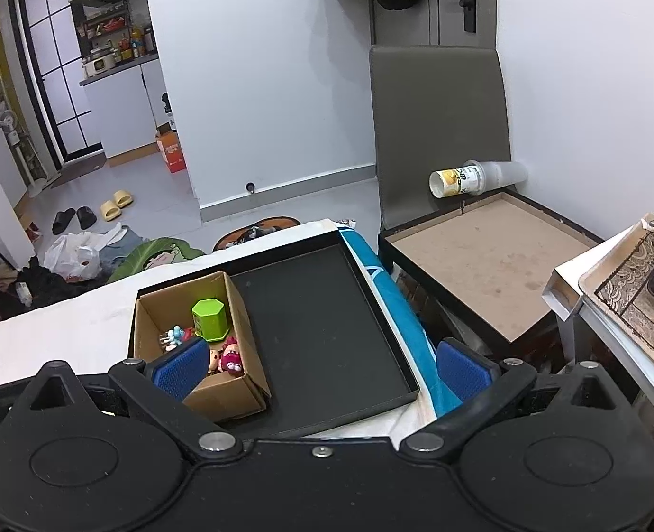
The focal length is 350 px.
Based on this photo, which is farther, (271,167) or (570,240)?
(271,167)

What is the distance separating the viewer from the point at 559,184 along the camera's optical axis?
722mm

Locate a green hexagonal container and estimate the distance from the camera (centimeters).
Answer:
(211, 319), 51.3 centimeters

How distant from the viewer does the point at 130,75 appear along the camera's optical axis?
203.5 centimetres

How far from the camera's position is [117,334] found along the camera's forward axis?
57.7 cm

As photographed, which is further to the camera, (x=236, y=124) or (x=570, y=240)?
(x=236, y=124)

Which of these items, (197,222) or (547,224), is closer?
(547,224)

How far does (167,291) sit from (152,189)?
1789 millimetres

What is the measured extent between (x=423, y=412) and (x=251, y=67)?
1.44 metres

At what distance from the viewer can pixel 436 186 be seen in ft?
2.58

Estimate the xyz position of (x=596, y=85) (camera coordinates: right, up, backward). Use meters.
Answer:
(0.567, 0.372, -0.504)

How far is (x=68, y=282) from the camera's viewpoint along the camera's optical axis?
4.079ft

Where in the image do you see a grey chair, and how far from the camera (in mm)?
(440, 131), 773 mm

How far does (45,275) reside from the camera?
118.3 cm

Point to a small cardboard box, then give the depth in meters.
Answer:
(221, 397), 0.394 meters

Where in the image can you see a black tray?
[321, 316]

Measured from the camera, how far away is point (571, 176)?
0.67 meters

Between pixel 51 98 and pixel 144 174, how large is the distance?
157.7 cm

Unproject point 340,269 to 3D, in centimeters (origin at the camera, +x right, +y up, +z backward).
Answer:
(2.5, -0.6, -64.1)

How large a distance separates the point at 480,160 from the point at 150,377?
0.92m

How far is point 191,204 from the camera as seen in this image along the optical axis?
180.6 cm
